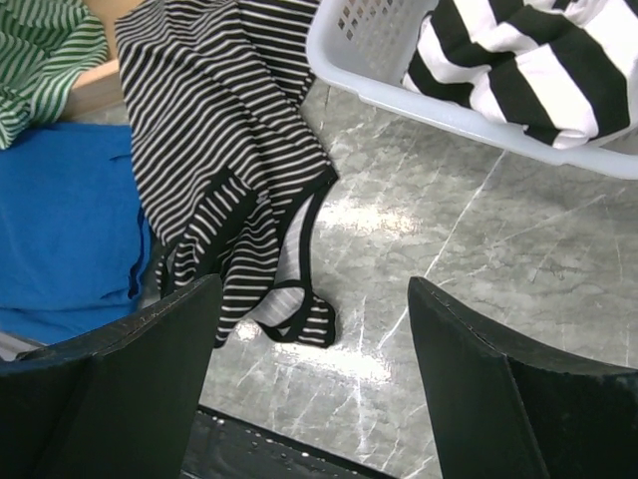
Q: Which direction, left or right, would you tug the blue cloth at <74, 225> to get it farther from the middle of the image?
A: left
Q: Would a gripper nudging the black-and-white striped garment at <215, 112> straight to the image's vertical midline push it right or left?
A: right
